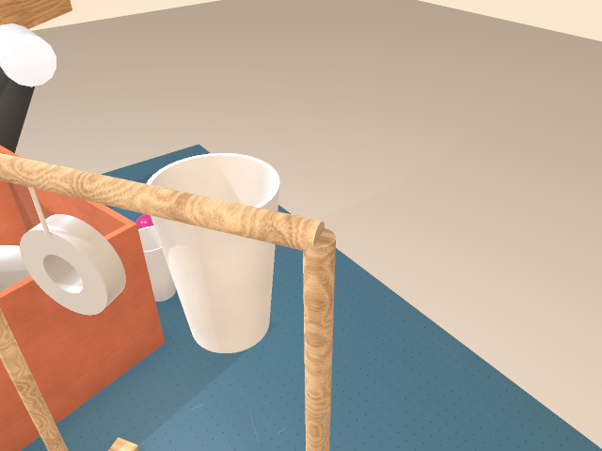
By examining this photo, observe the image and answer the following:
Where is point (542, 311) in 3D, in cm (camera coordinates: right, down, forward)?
(79.3, 28.3, 170.5)

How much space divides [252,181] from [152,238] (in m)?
0.563

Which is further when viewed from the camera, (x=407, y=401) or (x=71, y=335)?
(x=407, y=401)

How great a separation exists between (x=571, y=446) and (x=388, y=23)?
462.9cm

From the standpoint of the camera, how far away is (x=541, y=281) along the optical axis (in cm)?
182.6

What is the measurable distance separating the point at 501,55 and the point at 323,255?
13.720 feet

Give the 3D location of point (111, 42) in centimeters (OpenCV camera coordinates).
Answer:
(-159.3, -153.7, 435.9)

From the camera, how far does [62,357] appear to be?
0.644 m

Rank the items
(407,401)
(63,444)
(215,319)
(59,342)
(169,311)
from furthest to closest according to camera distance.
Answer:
1. (169,311)
2. (407,401)
3. (59,342)
4. (63,444)
5. (215,319)

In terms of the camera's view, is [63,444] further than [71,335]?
No

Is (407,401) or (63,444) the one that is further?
(407,401)

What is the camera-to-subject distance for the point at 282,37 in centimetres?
442.5

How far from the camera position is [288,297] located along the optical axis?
86.5cm

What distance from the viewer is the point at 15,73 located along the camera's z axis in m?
0.883

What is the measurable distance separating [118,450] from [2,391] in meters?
0.151

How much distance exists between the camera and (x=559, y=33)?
173.18 inches

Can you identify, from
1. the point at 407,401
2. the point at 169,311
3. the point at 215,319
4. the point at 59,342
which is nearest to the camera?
the point at 215,319

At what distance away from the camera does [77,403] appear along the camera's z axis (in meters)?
0.692

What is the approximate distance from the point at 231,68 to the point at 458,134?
1.790 meters

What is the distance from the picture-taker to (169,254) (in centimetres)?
29.8

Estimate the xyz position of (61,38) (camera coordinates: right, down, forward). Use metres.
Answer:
(-2.066, -1.611, 4.475)

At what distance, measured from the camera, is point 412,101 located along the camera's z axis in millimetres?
3211

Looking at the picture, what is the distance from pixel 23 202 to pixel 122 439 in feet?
1.511
